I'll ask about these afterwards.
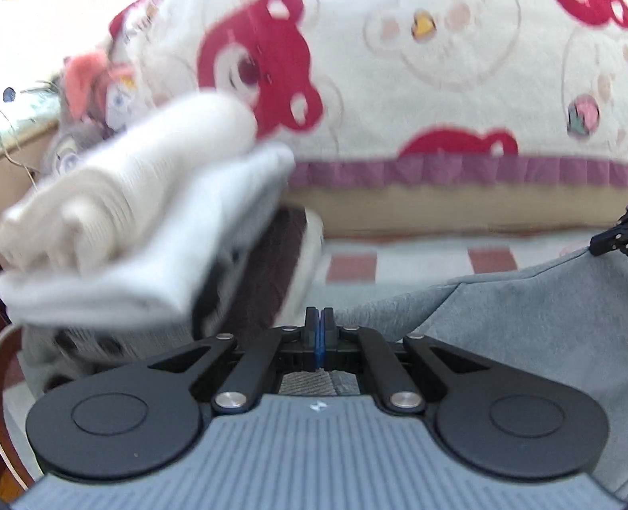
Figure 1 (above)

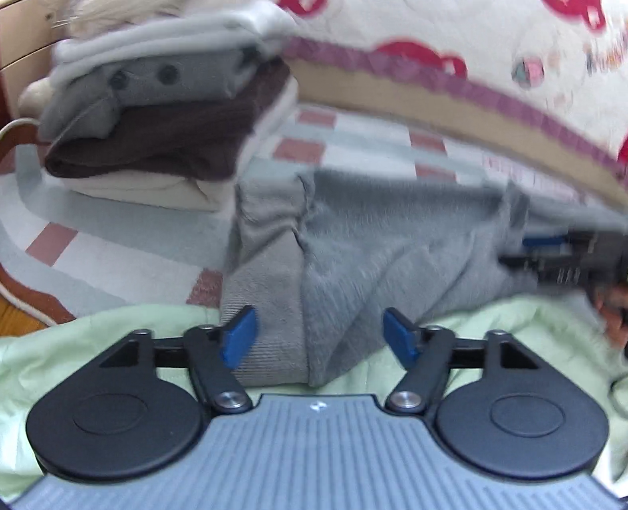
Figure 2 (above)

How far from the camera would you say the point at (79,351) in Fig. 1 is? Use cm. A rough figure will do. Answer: 19
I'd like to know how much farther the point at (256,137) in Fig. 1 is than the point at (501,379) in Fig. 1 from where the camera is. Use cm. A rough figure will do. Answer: 37
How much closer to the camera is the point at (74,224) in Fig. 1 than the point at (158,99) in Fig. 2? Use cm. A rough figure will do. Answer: 10
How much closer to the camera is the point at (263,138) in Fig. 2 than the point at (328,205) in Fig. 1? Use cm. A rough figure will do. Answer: 7
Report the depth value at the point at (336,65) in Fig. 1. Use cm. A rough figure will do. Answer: 35
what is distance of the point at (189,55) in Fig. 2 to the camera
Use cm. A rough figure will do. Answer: 19
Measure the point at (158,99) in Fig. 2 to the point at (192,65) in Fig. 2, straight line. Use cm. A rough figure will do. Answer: 5
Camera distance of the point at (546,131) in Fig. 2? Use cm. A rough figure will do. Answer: 47
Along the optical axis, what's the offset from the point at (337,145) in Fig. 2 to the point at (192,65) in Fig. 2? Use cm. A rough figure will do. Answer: -25
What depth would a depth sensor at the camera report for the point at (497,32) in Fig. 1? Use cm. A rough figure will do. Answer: 26
